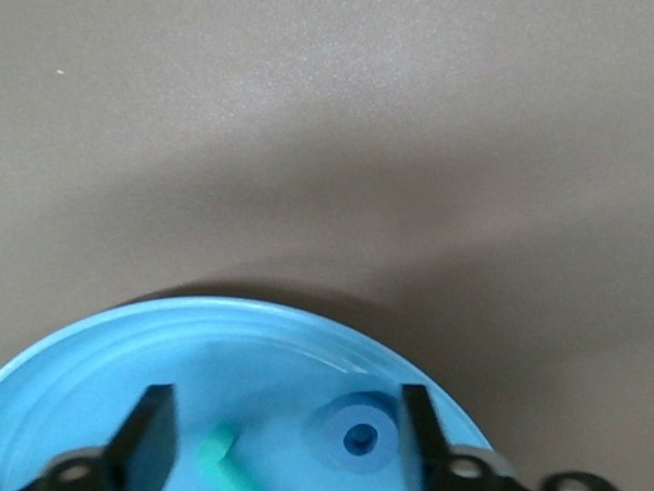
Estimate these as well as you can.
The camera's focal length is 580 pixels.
How far from the camera would you say the blue plate at column 306, row 390 is?
A. 0.047 m
B. 0.023 m
C. 0.187 m
D. 0.094 m
C. 0.187 m
How far is the blue plate at column 306, row 390 displaced sideways from the gripper fingers, in m?
right 0.005 m
